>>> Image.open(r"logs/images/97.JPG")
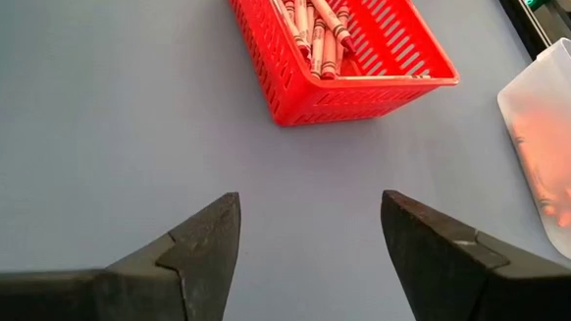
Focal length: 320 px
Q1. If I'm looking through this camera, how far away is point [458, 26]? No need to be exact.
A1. Roughly 37 centimeters.

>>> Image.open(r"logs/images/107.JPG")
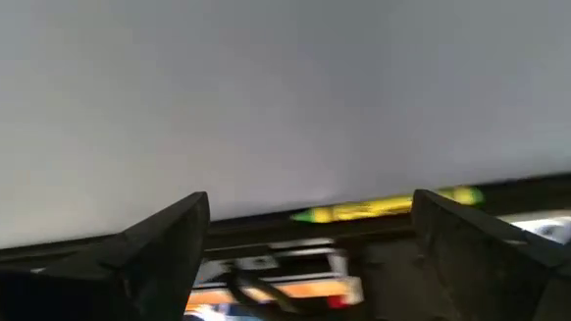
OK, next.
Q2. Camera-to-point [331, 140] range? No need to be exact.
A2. 13 centimeters, roughly.

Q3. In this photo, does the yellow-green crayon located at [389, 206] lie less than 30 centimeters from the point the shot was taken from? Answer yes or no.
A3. yes

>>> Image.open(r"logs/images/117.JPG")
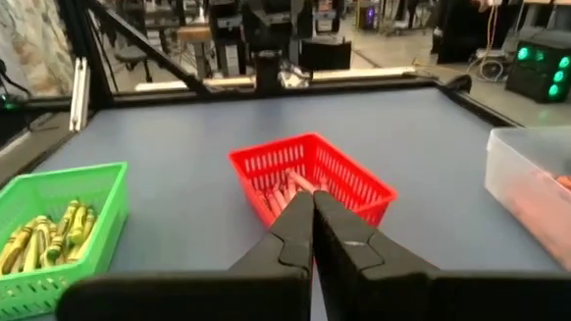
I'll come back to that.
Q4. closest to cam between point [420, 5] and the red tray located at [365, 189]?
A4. That would be the red tray located at [365, 189].

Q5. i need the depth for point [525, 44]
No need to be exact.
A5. I'd say 304 centimeters.

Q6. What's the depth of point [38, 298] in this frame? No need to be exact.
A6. Roughly 23 centimeters.

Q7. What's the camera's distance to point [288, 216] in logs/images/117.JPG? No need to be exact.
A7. That's 8 centimeters.

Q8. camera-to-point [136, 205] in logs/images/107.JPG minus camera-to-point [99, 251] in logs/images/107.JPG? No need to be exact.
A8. Estimated 10 centimeters.

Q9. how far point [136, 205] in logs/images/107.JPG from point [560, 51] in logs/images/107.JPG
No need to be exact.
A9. About 19 centimeters apart.

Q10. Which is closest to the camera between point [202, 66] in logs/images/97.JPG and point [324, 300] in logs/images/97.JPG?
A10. The closer one is point [324, 300] in logs/images/97.JPG.

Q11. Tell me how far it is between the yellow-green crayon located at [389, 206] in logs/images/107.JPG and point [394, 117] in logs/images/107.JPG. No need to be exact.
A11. About 6 centimeters apart.

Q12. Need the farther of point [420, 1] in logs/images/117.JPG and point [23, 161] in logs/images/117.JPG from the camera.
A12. It would be point [420, 1] in logs/images/117.JPG.

